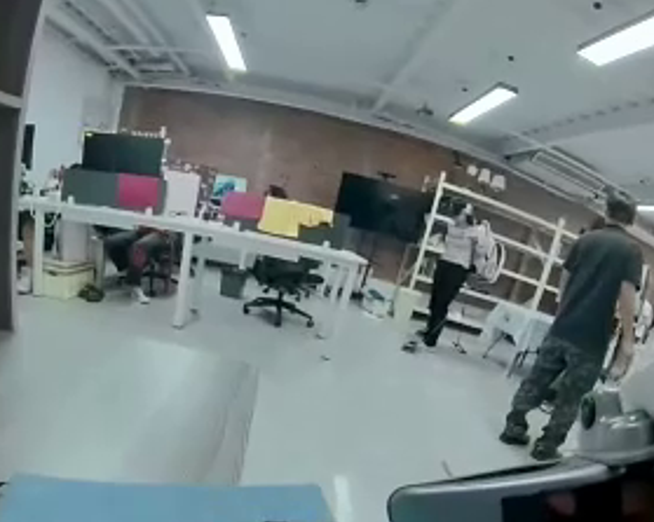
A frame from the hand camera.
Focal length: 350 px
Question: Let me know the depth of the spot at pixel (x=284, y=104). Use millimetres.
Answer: 4786 millimetres

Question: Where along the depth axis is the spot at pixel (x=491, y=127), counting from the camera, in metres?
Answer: 4.790 metres

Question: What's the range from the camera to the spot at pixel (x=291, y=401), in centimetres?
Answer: 178.9 centimetres

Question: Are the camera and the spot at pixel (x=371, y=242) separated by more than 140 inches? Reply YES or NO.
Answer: YES

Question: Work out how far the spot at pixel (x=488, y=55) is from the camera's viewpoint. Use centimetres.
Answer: 320.5 centimetres

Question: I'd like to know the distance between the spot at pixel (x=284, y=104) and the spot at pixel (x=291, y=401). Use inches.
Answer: 164.5 inches

